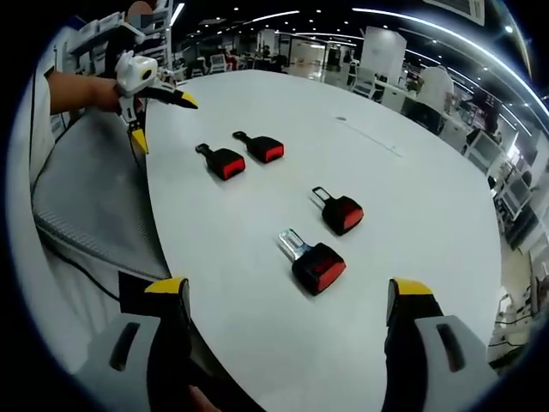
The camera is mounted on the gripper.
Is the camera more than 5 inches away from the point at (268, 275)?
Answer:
Yes.
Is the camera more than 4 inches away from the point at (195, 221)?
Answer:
Yes.
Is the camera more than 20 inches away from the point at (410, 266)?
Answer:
No.
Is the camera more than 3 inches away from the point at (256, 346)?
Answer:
Yes.
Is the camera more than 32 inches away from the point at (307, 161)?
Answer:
No.
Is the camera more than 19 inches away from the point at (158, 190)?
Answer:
No.
